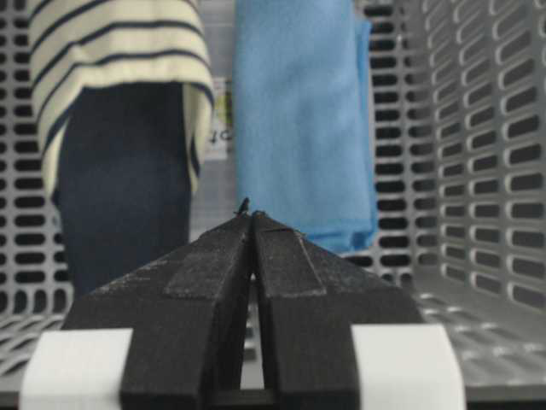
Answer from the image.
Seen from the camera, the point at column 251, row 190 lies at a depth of 11.9 in.
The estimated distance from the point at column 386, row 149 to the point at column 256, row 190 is 4.1 in.
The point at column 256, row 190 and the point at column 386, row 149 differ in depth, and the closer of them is the point at column 256, row 190.
